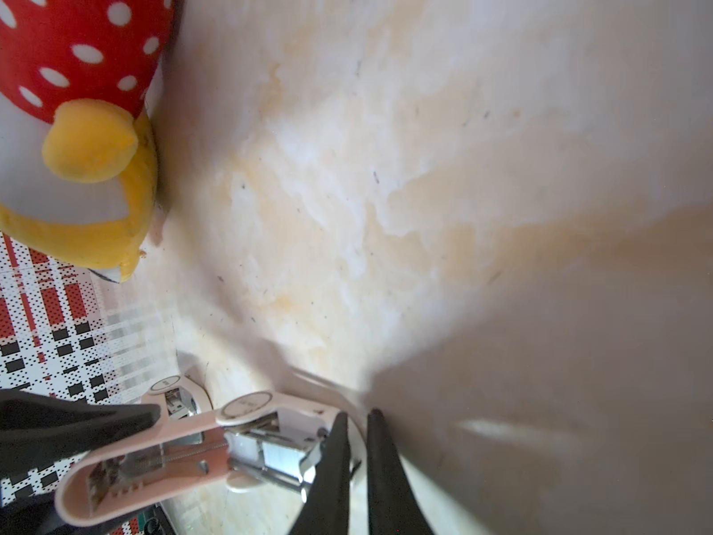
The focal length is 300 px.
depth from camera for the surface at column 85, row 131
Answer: 0.120 meters.
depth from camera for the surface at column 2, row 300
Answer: 0.554 meters.
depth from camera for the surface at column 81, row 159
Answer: 0.120 meters.
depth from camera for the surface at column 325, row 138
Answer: 0.088 meters.
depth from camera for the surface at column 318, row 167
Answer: 0.093 meters.
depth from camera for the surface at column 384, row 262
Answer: 0.083 meters.
